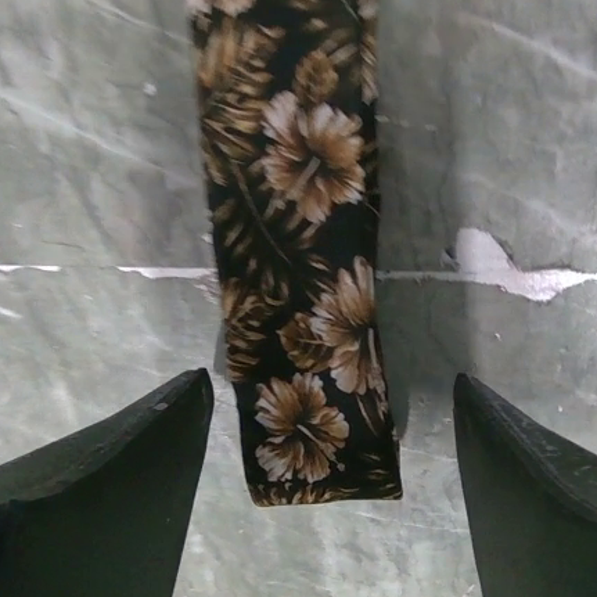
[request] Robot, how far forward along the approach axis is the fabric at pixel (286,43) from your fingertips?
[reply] approx. 31 mm
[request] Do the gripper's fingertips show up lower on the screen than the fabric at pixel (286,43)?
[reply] yes
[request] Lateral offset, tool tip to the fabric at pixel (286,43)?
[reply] left 7 mm
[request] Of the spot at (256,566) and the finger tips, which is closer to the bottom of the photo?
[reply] the spot at (256,566)
